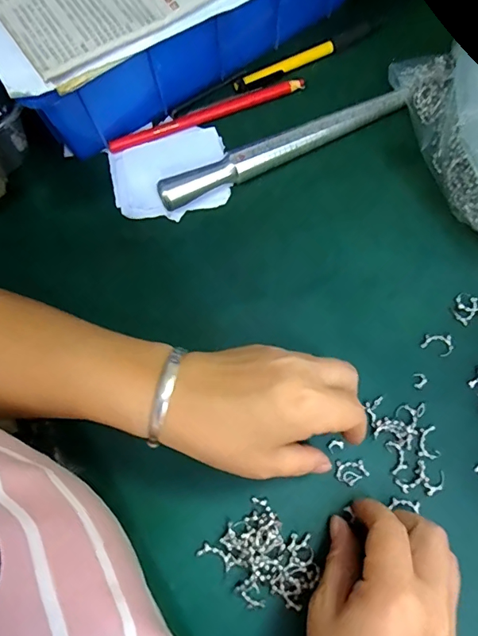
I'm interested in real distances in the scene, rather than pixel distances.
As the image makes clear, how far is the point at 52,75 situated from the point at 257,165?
0.147m

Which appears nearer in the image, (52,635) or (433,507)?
(52,635)

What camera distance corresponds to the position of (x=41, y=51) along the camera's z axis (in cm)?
25.2

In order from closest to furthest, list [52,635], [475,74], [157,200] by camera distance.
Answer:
[52,635], [475,74], [157,200]

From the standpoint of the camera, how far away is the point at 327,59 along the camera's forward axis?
369mm

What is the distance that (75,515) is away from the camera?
7.53 inches

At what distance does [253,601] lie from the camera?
0.910 ft

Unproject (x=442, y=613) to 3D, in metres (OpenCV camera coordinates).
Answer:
(0.100, 0.146, 0.219)

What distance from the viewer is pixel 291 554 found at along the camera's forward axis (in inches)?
11.09

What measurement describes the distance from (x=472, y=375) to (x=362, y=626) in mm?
180

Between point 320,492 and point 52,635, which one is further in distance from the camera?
point 320,492

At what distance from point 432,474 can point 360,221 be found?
0.185 meters

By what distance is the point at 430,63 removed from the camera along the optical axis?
1.122 feet

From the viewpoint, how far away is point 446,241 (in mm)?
333

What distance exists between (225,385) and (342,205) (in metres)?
0.187

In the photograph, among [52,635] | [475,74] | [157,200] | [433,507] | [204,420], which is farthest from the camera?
[157,200]

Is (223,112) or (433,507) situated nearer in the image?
(433,507)

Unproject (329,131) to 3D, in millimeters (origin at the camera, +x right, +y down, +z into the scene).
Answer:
(69, -144, 341)

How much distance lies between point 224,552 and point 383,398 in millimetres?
146

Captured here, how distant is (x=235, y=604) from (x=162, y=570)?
50mm

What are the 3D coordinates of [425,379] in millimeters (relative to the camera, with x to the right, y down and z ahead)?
(130, 43, 311)

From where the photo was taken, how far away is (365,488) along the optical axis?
29.3 centimetres

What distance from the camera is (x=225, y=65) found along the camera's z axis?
1.148ft
